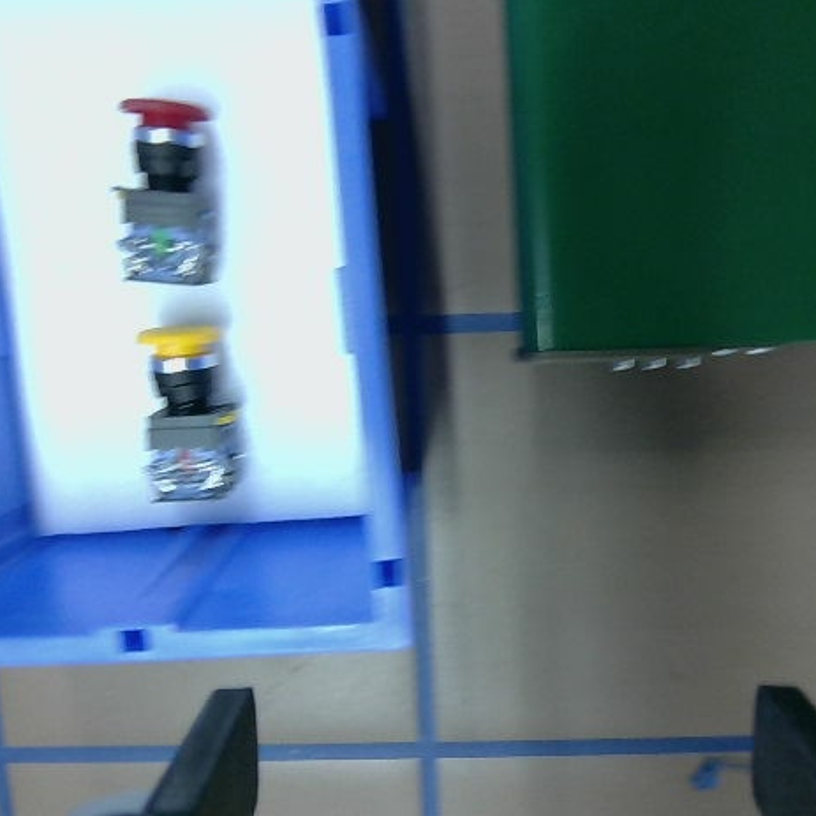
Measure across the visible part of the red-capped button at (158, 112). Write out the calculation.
Actual size ≈ 3.5 cm
Edge pixels: (122, 110), (208, 117)
Size in pixels = √((208 − 122)² + (117 − 110)²) = 86 px
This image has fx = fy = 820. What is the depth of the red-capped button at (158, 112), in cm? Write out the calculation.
Distance = focal length × actual size ÷ size in pixels = 820 × 3.5 ÷ 86 = 33.4 cm
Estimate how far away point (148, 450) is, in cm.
36.3
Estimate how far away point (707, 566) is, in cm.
44.1
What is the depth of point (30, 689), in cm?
44.8
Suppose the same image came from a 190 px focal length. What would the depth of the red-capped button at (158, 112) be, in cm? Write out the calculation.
Distance = focal length × actual size ÷ size in pixels = 190 × 3.5 ÷ 86 = 7.7 cm
